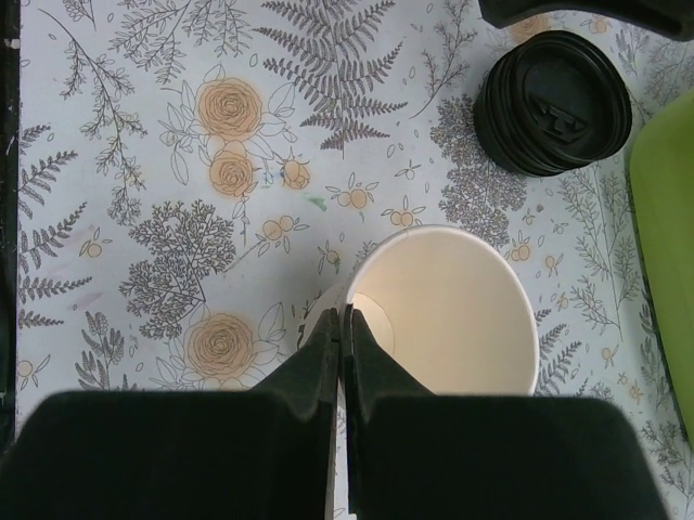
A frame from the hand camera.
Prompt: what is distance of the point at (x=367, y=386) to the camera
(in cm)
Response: 8.2cm

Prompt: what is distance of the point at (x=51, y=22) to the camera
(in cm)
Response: 24.1cm

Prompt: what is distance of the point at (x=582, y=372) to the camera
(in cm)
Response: 32.6cm

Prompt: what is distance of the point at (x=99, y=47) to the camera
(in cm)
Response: 24.7cm

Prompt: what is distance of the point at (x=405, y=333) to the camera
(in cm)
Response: 21.3cm

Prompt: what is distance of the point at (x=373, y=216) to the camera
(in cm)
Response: 28.7cm

